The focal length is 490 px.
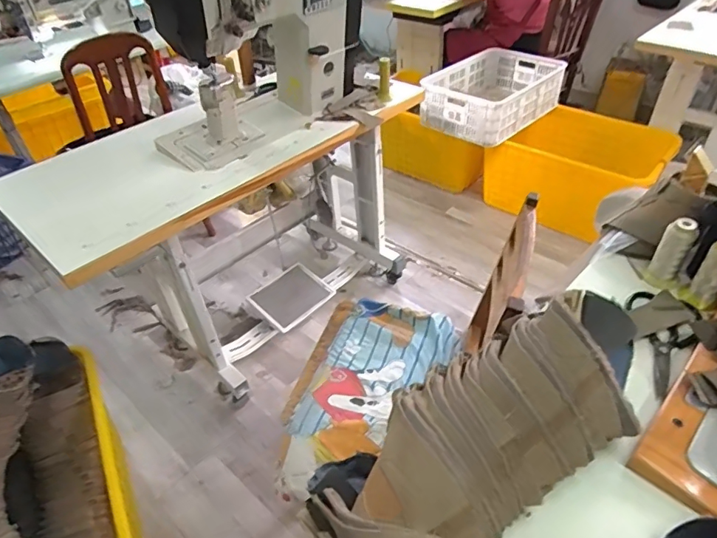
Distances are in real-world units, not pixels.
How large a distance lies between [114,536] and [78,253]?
65.2 centimetres

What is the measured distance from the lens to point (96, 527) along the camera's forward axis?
115.1cm

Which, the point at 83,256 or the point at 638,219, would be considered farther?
the point at 83,256

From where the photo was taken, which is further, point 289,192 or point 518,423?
point 289,192

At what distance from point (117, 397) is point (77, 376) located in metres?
0.45

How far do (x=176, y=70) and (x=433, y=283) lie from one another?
170.5 centimetres

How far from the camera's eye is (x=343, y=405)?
1065 millimetres

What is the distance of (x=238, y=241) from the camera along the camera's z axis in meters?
1.96

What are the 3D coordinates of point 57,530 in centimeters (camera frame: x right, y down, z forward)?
(-70.3, 61.0, 114.7)

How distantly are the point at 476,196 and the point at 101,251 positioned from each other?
2.19 meters

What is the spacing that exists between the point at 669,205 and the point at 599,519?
1.932 ft

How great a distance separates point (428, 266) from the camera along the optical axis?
7.410ft

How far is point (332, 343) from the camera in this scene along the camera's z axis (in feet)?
4.04

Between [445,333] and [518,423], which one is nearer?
[518,423]

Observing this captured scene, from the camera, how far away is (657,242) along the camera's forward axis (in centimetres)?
90.1

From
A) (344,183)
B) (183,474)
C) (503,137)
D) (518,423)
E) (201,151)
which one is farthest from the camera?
(344,183)

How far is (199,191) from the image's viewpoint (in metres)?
1.26

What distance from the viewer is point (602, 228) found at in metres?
1.03

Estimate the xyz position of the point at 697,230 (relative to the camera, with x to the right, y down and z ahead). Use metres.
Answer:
(0.571, -0.065, 0.826)

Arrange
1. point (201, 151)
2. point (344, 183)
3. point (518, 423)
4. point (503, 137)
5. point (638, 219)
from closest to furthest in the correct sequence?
point (518, 423) < point (638, 219) < point (201, 151) < point (503, 137) < point (344, 183)

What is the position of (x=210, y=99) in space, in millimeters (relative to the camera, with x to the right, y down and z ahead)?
(-398, -456, 1323)

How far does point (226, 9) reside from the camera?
3.775 ft

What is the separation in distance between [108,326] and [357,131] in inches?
56.34
